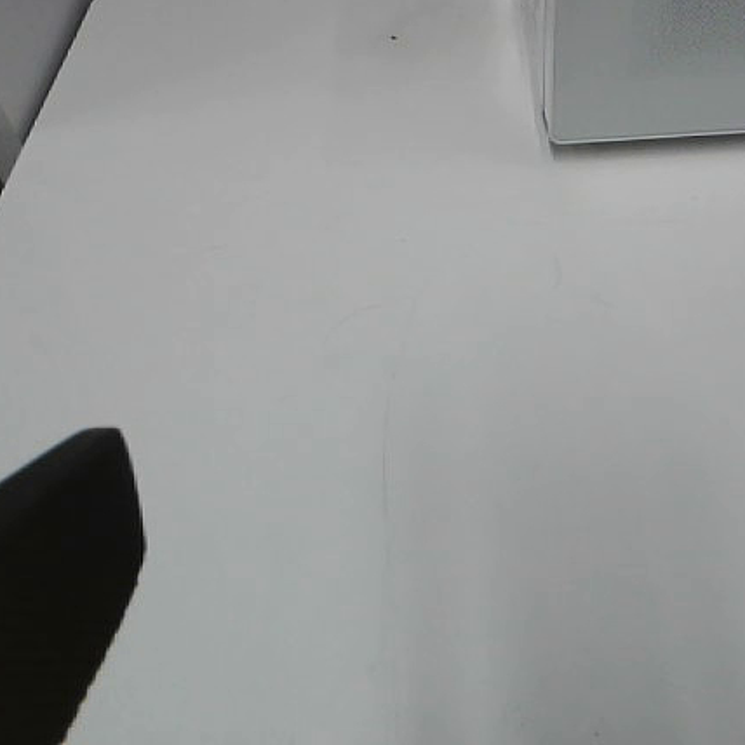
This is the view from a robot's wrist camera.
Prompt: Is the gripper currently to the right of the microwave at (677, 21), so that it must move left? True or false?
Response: false

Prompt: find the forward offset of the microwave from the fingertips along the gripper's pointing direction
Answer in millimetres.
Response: 384mm

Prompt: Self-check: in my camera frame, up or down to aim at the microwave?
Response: up

